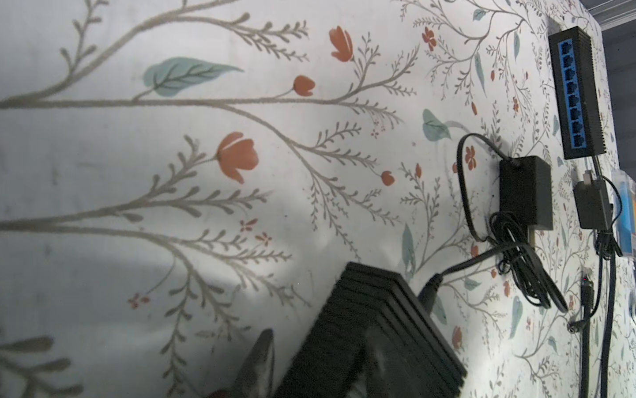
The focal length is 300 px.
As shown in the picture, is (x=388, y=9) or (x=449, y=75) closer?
(x=388, y=9)

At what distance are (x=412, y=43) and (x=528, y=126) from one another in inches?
7.32

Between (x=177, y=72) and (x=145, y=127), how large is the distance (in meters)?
0.020

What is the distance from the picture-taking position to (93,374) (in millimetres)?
80

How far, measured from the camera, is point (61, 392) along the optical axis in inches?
2.98

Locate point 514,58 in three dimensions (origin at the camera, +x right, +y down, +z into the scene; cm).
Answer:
(18.7, -12.5, 27.2)

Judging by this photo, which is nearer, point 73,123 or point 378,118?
point 73,123

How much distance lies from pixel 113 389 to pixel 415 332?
0.324 ft

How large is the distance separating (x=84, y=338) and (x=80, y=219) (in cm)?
2.8

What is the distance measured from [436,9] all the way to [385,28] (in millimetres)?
63

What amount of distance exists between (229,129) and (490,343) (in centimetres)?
21.7

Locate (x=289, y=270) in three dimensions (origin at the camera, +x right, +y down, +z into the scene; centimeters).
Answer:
(-1.1, 2.5, 11.5)

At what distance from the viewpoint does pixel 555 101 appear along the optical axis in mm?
345

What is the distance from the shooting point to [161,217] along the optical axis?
0.293 feet

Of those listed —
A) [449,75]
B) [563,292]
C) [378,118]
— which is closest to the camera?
[378,118]

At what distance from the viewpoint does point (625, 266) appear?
1.743ft

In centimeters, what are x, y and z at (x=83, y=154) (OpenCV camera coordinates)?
(-6.2, -1.1, 7.8)

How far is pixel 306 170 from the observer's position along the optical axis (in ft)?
0.400

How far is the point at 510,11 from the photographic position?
27.3cm

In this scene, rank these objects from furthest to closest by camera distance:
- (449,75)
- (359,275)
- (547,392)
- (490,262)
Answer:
(547,392) > (490,262) > (449,75) > (359,275)

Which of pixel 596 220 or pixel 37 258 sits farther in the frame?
pixel 596 220

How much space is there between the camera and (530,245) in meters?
0.222

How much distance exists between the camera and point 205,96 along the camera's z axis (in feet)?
0.321
